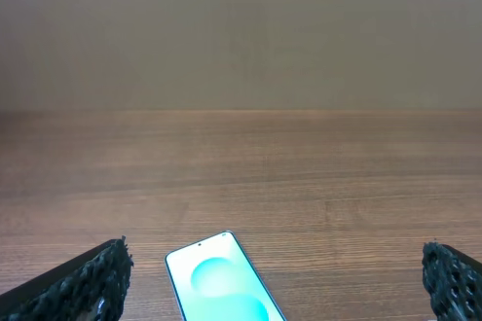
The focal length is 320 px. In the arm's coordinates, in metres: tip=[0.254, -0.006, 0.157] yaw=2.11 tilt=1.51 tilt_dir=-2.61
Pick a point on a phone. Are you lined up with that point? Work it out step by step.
Phone: at (220, 291)
Where the gripper would land if it went straight down: below the picture
Gap right in the picture ≈ -0.050 m
Gap up in the picture ≈ 0.108 m
Picture right, in the arm's axes = (cos(yaw), sin(yaw)) = (cos(2.11), sin(2.11)) = (-0.513, 0.858)
Picture up, in the arm's axes = (-sin(yaw), cos(yaw)) = (-0.858, -0.513)
Move = gap right × picture right + gap up × picture up = -0.050 × (-0.513, 0.858) + 0.108 × (-0.858, -0.513) = (-0.067, -0.098) m
Target = tip + move = (0.254, -0.006) + (-0.067, -0.098) = (0.187, -0.104) m
Distance to move = √((-0.067)² + (-0.098)²) = 0.119 m
Lined up (within 0.02 m)? 0.119 ≥ 0.02, so no
